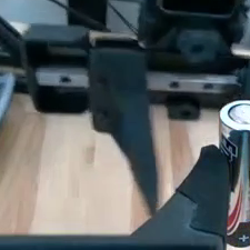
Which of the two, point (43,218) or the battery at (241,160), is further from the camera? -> point (43,218)
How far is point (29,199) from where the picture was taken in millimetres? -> about 374 mm
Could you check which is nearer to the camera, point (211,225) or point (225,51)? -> point (211,225)
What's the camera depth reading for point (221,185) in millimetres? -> about 76 mm
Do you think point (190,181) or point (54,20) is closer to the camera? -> point (190,181)
